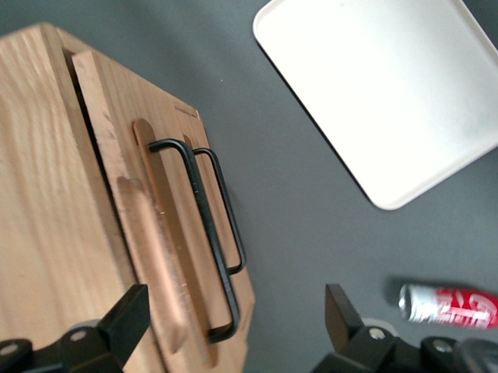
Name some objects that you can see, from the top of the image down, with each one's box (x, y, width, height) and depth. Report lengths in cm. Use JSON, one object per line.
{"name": "white tray", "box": [254, 0, 244, 210], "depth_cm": 46.7}
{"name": "wooden cabinet", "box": [0, 24, 254, 348], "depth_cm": 20.5}
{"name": "red soda can", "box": [398, 284, 100, 45], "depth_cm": 45.2}

